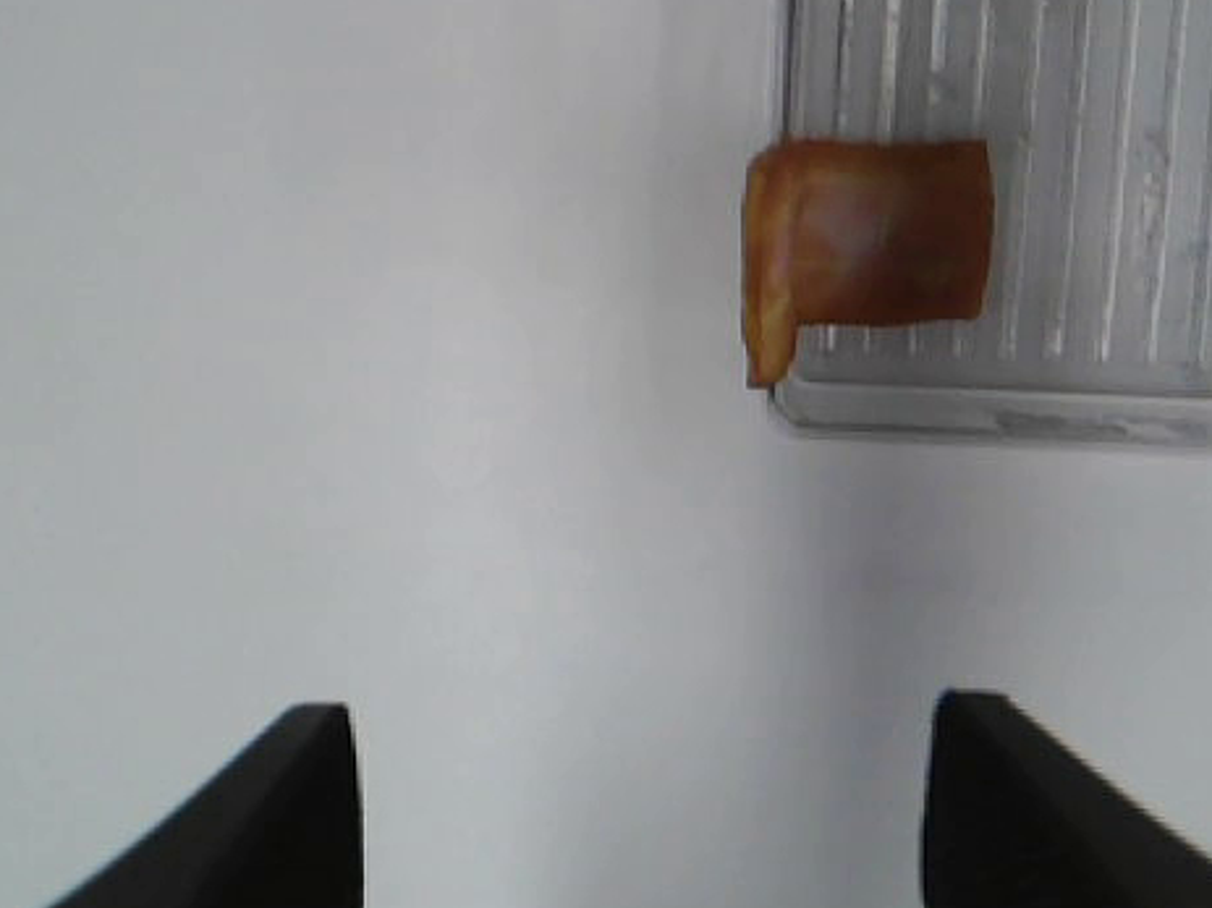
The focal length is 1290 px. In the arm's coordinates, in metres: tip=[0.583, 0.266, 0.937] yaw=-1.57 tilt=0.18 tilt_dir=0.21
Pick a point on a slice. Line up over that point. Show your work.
Slice: pixel (865, 234)
Spot straight below the gripper: (653, 427)
Offset right in the picture ≈ 0.049 m
Offset up in the picture ≈ 0.049 m
Picture right, in the arm's axes = (cos(yaw), sin(yaw)) = (cos(-1.57), sin(-1.57)) = (0.001, -1.000)
Picture up, in the arm's axes = (-sin(yaw), cos(yaw)) = (1.000, 0.001)
Move = offset right × picture right + offset up × picture up = 0.049 × (0.001, -1.000) + 0.049 × (1.000, 0.001) = (0.049, -0.049) m
New position = tip + move = (0.583, 0.266) + (0.049, -0.049) = (0.632, 0.217) m
Length of the move = √(0.049² + (-0.049)²) = 0.069 m
Lined up already (within 0.02 m)? 0.069 ≥ 0.02, so no
